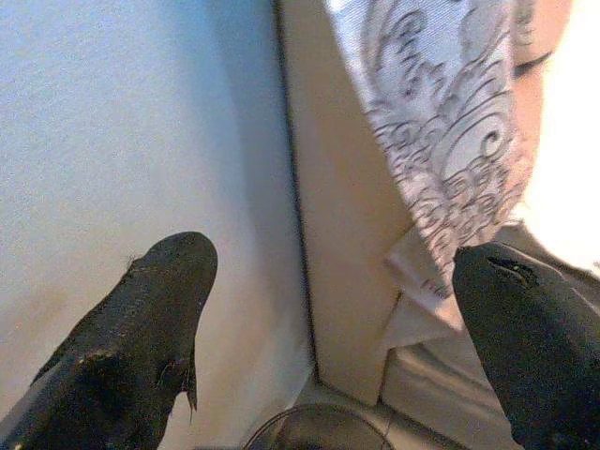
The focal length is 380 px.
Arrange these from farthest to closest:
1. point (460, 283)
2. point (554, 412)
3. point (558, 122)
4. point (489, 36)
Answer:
point (558, 122) > point (489, 36) > point (460, 283) > point (554, 412)

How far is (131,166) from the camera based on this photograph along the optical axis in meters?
0.228

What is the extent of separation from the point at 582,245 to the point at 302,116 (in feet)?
0.985

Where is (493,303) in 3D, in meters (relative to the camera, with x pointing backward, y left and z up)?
(-0.083, -0.041, -0.016)

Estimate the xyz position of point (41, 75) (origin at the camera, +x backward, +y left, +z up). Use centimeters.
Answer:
(-17.0, 11.4, 6.7)

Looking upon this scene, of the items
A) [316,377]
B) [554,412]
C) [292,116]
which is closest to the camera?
[554,412]

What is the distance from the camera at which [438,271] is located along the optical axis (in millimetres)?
333

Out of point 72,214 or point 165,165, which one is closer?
point 72,214

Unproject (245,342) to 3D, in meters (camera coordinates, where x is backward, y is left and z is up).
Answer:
(-0.459, 0.067, -0.136)

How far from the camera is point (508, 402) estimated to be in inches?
3.11

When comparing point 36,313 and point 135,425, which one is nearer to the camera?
point 135,425

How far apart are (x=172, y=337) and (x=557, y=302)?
71mm

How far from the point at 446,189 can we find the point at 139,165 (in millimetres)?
217

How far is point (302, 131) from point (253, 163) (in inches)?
2.33

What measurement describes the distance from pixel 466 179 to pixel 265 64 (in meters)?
0.180

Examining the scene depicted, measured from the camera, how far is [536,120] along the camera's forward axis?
1.587 ft

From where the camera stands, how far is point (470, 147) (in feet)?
0.927

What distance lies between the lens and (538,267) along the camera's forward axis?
0.078 meters

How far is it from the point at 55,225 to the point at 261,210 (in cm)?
20.0

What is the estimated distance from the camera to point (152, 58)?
8.52 inches

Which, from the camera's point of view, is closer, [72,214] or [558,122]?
[72,214]

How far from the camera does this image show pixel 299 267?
0.527 metres

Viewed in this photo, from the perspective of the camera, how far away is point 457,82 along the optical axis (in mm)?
251
